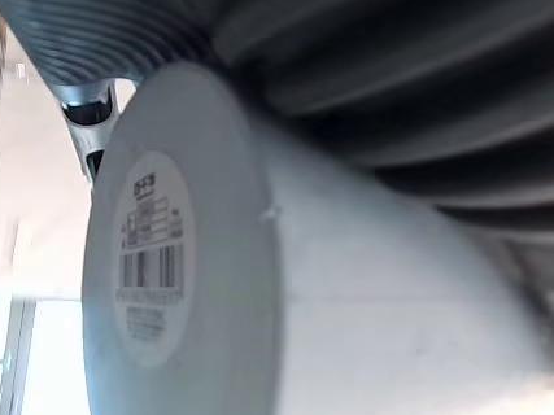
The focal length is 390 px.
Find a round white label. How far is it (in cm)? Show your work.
Location: (152, 261)
Endpoints: (153, 152), (153, 366)
Span in pixels = 366 - 152 = 214 px
Actual span ~ 4.4 cm
Depth = focal length * actual span / span in pixels = 390 * 4.4 / 214 = 8.0 cm
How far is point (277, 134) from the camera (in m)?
0.06
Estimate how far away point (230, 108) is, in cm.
6.5
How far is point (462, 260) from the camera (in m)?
0.07
